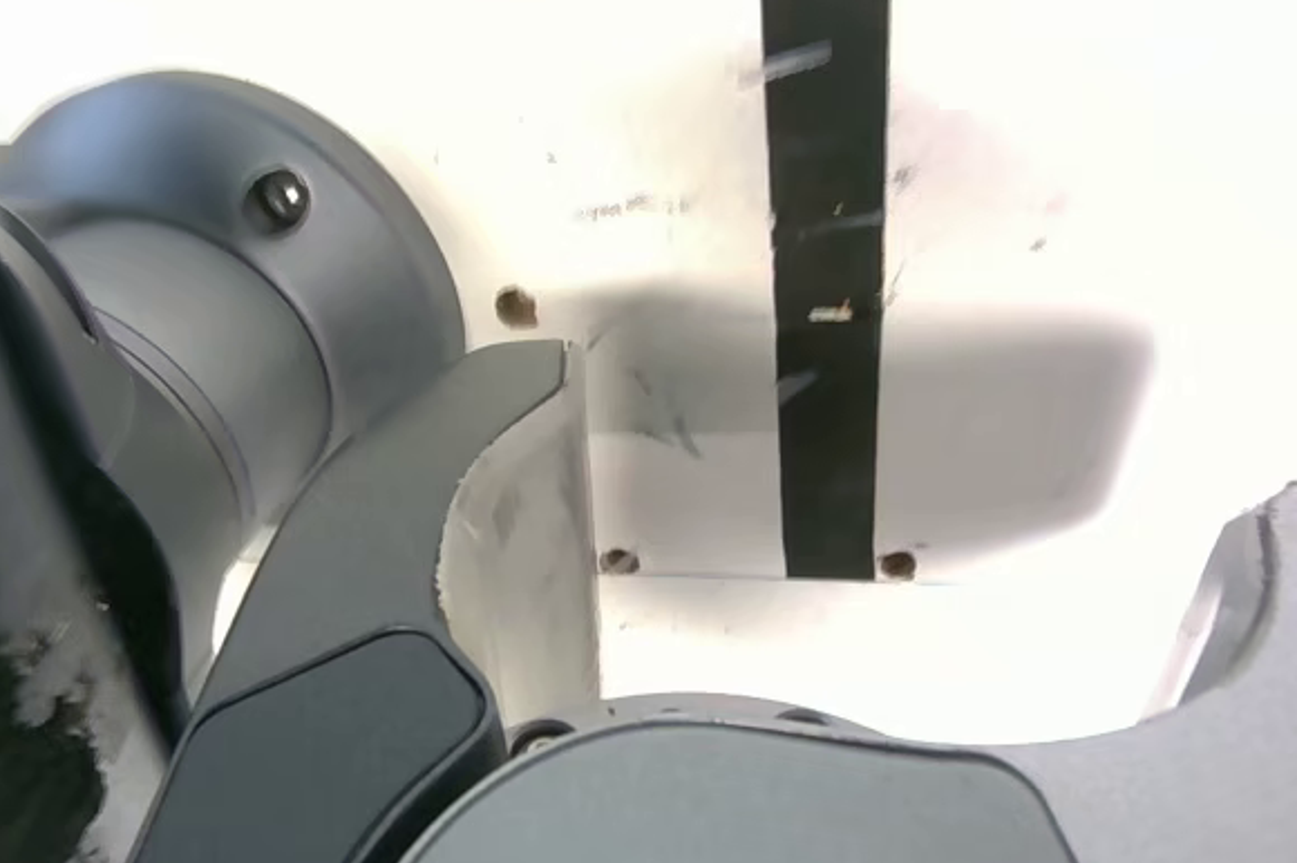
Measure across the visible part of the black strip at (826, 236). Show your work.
True size ≈ 2.0 cm
Endpoints: (772, 236), (882, 236)
Apparent size = 882 - 772 = 110 px
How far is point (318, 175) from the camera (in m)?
0.169
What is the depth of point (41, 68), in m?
0.177
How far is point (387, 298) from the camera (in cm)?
17.8
